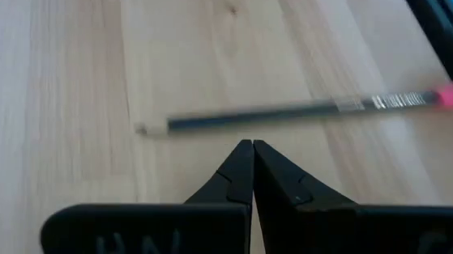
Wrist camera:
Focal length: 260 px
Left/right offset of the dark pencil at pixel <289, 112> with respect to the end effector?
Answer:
2.2 cm to the right, approximately.
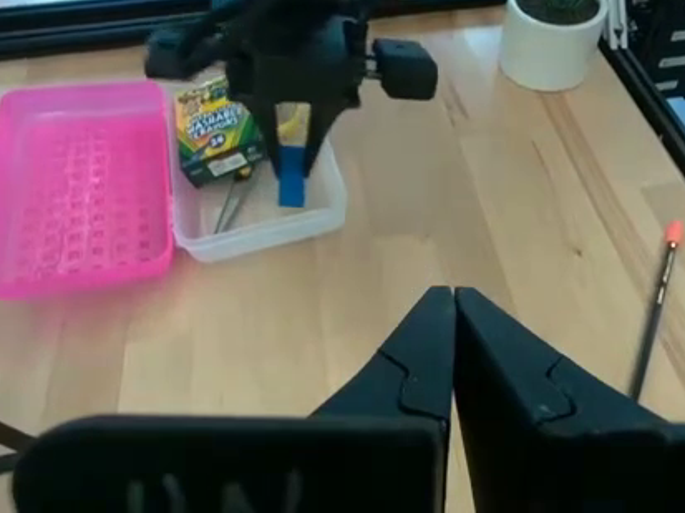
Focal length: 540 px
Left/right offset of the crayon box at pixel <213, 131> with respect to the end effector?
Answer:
17.4 cm to the left, approximately.
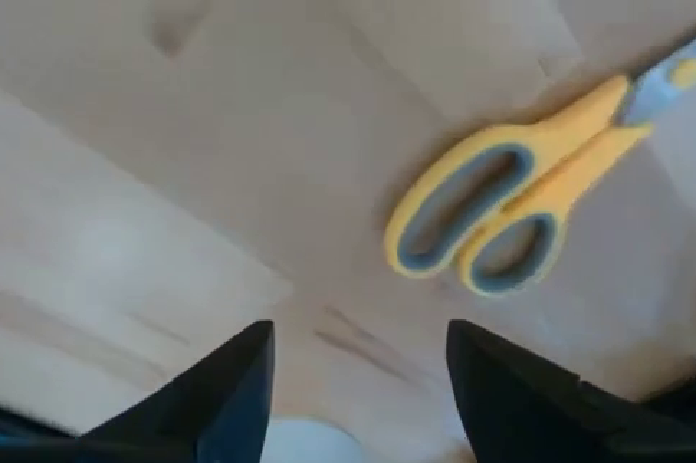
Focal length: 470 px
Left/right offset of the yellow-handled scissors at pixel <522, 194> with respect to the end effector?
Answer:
6.4 cm to the right, approximately.
